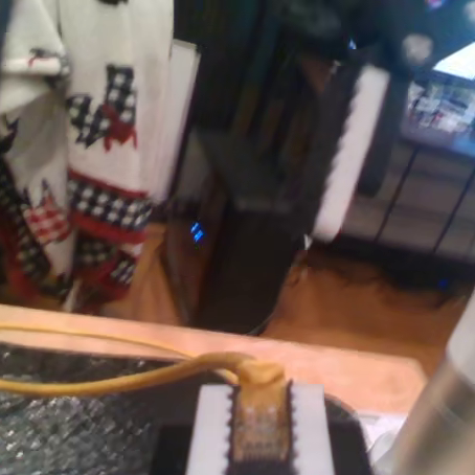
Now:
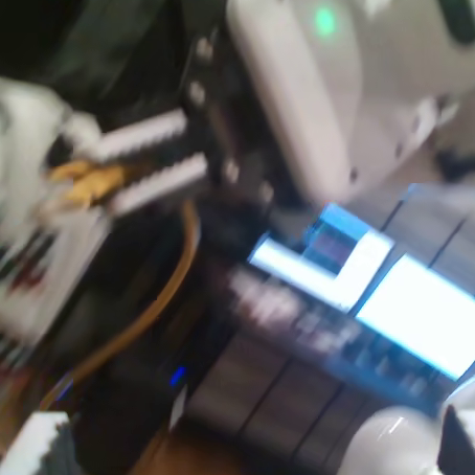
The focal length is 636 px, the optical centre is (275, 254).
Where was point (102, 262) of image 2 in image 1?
[200, 98]
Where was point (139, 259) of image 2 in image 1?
[236, 86]
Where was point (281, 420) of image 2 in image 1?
[419, 214]
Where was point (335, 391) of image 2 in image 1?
[470, 175]
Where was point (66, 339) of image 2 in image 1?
[187, 183]
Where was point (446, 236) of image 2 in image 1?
out of view
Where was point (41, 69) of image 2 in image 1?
out of view
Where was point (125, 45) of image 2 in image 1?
out of view
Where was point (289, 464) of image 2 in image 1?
[435, 254]
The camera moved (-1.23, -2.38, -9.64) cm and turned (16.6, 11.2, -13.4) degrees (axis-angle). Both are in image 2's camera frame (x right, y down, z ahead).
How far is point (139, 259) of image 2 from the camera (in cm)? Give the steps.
Match in image 1: (236, 86)
Lens distortion: small
Corrected for the turn = (236, 86) rotated by (-16.6, -11.2, 13.4) degrees = (131, 252)
Disparity in x = 131 - 139 = -8 px, too small to triangulate
Estimated depth ~ 248.5 cm
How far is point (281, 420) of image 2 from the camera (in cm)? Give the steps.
Match in image 1: (419, 214)
Lens distortion: small
Corrected for the turn = (419, 214) rotated by (-16.6, -11.2, 13.4) degrees = (278, 419)
Disparity in x = 278 - 281 = -3 px, too small to triangulate
Estimated depth ~ 241.8 cm
